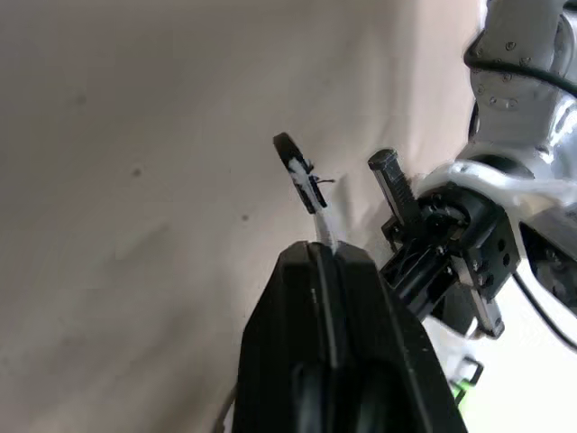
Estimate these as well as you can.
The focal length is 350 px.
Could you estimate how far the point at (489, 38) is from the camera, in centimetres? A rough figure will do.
19

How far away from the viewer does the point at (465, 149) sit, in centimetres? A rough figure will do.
22

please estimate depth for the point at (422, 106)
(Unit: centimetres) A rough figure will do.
32

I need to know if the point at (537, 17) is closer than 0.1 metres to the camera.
no

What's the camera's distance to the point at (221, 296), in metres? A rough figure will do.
0.14

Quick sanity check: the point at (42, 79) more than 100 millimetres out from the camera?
no

